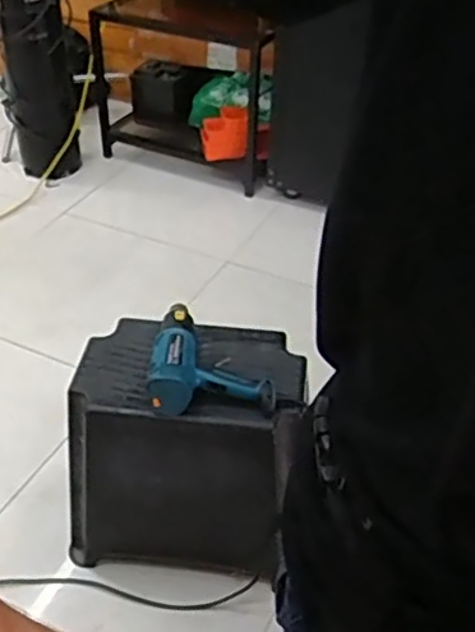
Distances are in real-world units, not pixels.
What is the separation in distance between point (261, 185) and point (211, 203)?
16.9 cm

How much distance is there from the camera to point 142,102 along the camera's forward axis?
274.5 cm

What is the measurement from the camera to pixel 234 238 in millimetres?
2244

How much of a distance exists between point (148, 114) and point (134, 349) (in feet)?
5.249

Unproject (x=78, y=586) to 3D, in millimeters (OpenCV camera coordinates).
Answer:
(-303, 516, 1364)

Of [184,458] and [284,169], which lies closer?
[184,458]

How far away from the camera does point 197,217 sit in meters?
2.341

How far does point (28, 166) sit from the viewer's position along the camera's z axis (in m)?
2.523

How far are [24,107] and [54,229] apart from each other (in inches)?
14.71

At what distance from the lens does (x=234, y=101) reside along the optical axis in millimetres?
2427

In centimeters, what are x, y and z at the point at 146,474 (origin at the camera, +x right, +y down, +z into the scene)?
(-15.7, 27.2, 125.0)

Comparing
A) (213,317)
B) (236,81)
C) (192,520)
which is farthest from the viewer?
(236,81)

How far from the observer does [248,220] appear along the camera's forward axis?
2.306 m

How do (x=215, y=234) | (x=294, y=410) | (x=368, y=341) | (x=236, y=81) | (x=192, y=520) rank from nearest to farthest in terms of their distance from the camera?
(x=368, y=341), (x=294, y=410), (x=192, y=520), (x=215, y=234), (x=236, y=81)

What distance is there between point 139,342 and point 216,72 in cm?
156.9

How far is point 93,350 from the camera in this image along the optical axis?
4.226ft

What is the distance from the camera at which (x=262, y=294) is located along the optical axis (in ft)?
6.650

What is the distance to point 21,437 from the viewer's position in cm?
166.3

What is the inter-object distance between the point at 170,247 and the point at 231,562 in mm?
1136

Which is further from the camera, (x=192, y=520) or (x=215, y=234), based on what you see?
(x=215, y=234)

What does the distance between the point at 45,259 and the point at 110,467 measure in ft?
3.662

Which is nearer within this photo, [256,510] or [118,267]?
[256,510]

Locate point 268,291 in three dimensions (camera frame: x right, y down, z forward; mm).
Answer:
(85, -65, 2030)
